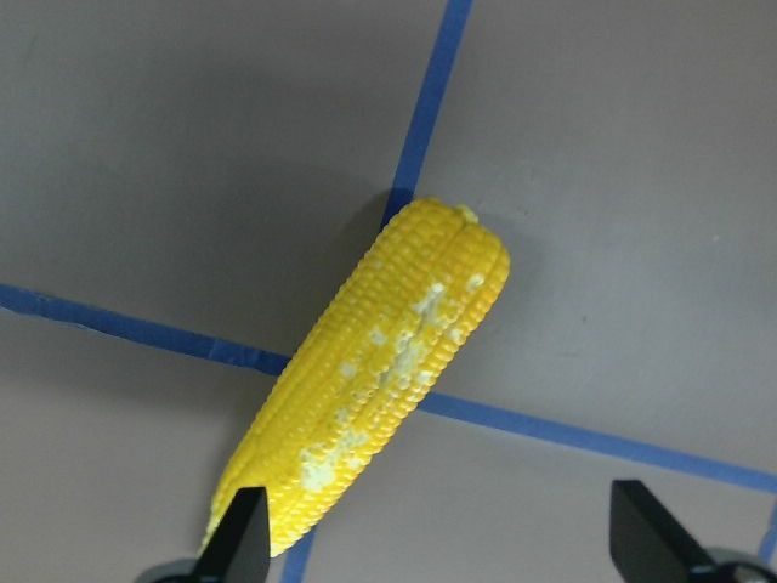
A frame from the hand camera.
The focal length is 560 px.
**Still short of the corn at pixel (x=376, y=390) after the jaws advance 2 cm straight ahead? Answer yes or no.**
Yes.

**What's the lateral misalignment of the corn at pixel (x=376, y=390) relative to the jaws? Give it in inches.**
Left 0.7 in.

